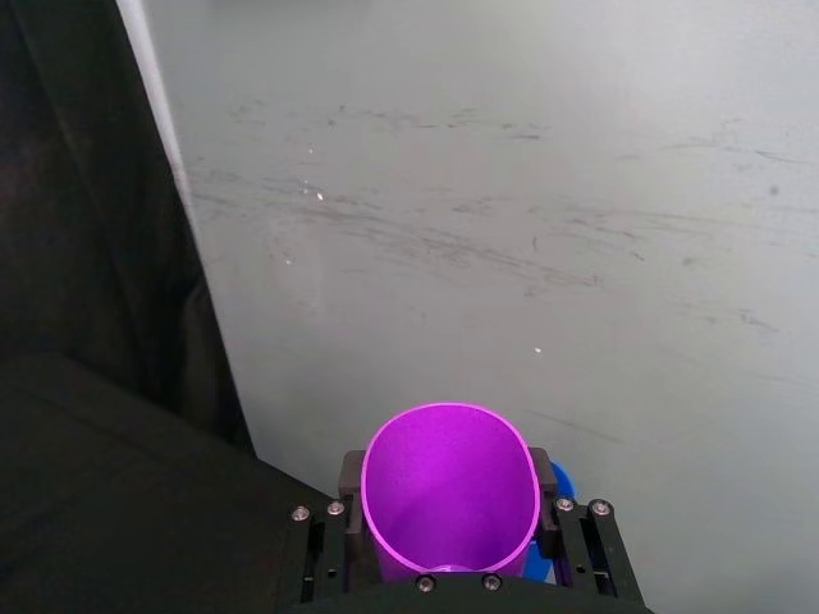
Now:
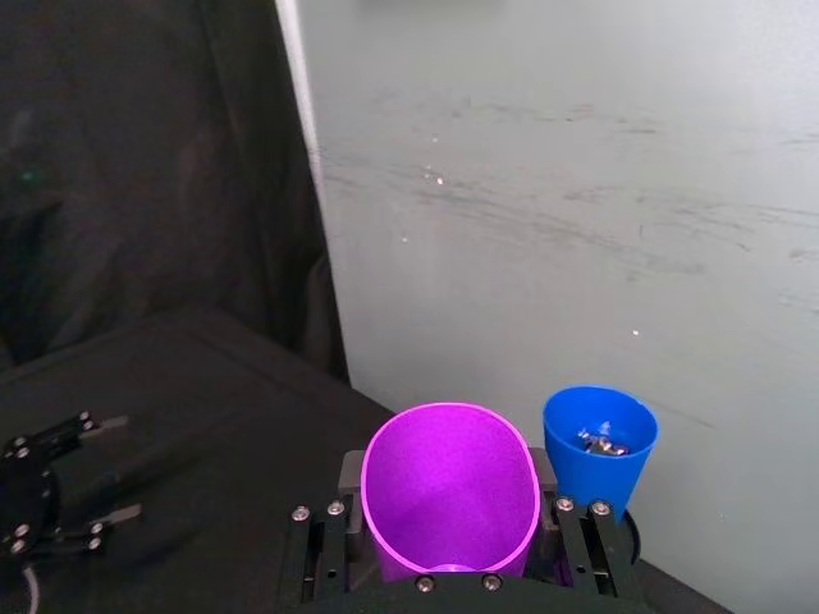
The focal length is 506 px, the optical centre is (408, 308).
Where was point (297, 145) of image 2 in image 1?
[156, 160]
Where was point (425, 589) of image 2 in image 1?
on the gripper
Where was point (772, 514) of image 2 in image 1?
[683, 525]
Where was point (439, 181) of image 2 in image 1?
[319, 196]
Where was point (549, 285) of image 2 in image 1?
[446, 305]
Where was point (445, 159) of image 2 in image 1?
[324, 172]
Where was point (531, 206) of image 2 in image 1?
[420, 221]
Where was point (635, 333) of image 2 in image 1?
[537, 351]
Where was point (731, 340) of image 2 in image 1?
[632, 353]
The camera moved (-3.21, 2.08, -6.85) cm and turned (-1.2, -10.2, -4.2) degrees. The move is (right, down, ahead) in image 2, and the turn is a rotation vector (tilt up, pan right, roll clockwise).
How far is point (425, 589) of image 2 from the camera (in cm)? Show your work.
In image 1: it moves with the camera, so can't triangulate
Depth ~ 10.3 cm
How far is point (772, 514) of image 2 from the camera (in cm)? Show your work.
In image 1: (683, 525)
Lens distortion: small
Corrected for the turn = (683, 525) rotated by (1.2, 10.2, 4.2) degrees = (791, 563)
Parallax in y = 563 - 514 = 49 px
Pixels from centre = 563 - 308 = 255 px
Depth = (focal length * move down - pixels from centre * move ahead) / parallax = (506 * 2.08 - 255 * (-6.85)) / 49 = (1052.48 - (-1746.75)) / 49 = 2799.23 / 49 = 57.1 cm
